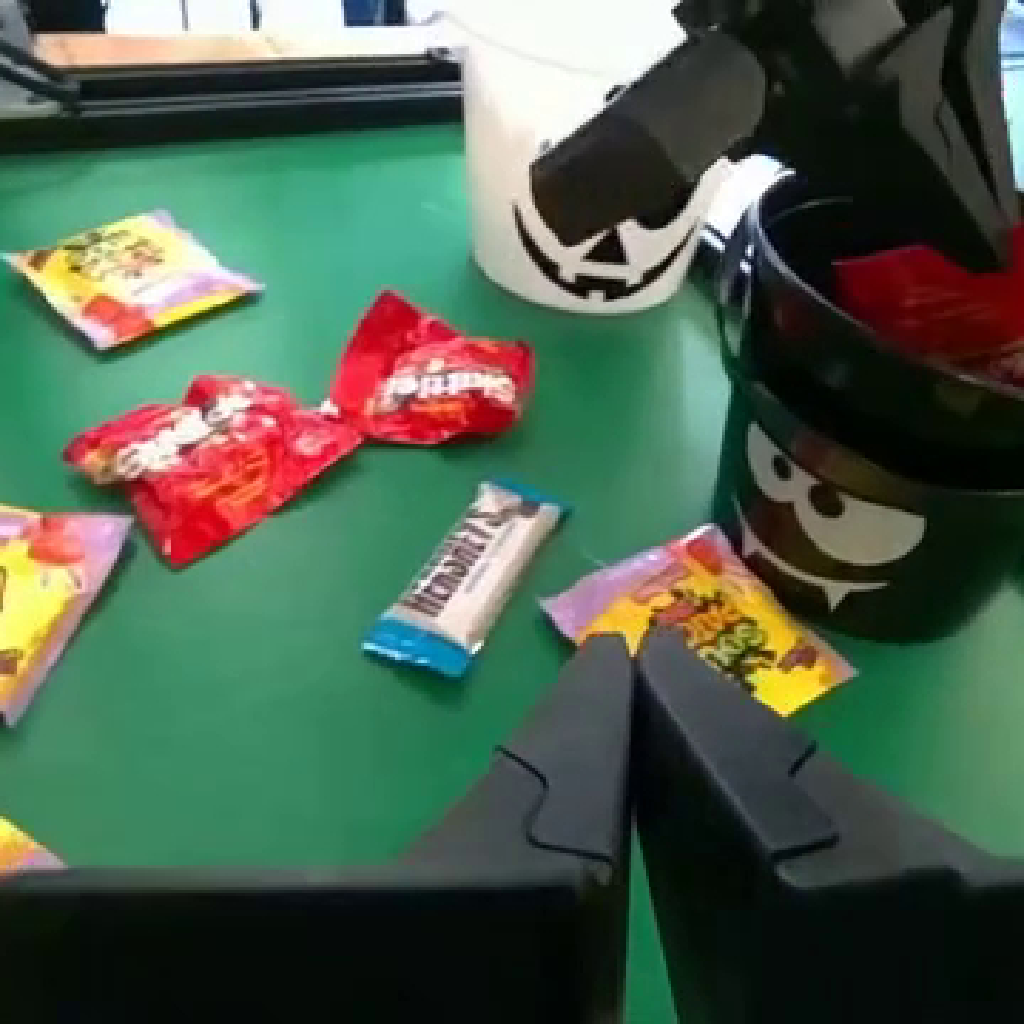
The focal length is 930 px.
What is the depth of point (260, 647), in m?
0.283
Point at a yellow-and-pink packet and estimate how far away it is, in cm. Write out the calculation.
Location: (706, 610)
Edge pixels: (594, 569), (837, 652)
Size in pixels = sqrt((837 - 594)^2 + (652 - 569)^2) = 257 px
Actual size: about 8.4 cm
Distance = focal length * actual size / size in pixels = 930 * 8.4 / 257 = 30.4 cm
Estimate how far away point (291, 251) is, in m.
0.454
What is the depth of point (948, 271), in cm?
26.4
